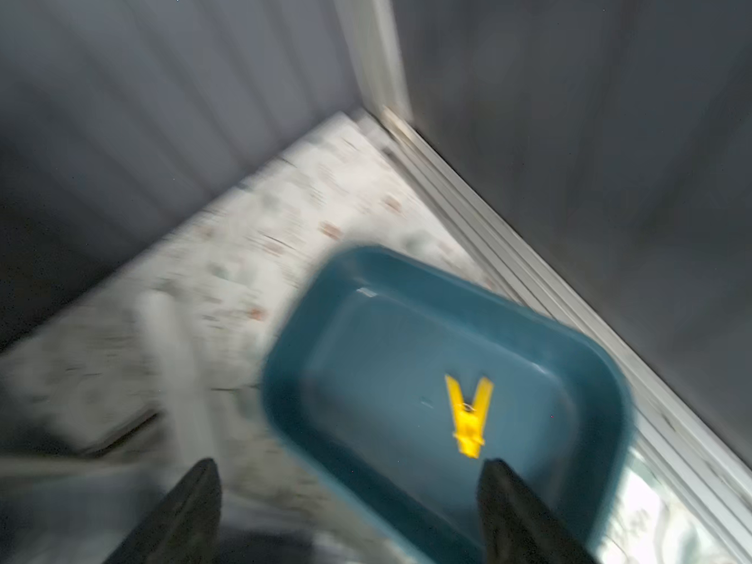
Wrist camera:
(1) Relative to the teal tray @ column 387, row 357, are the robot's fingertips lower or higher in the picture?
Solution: In the picture, the robot's fingertips appear lower than the teal tray @ column 387, row 357.
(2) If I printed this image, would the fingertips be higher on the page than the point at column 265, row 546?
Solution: Yes.
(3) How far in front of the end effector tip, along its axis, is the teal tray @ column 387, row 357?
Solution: Roughly 0.206 meters ahead of the tips.
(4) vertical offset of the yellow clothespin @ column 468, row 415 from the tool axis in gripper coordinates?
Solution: Move 0.142 meters down.
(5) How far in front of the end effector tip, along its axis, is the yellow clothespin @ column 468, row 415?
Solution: Roughly 0.156 meters ahead of the tips.
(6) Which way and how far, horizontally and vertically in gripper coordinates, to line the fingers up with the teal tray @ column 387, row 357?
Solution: Move 0.027 meters to the right and 0.129 meters down.
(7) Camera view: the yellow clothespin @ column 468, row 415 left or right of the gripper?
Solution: From what I can see, right.
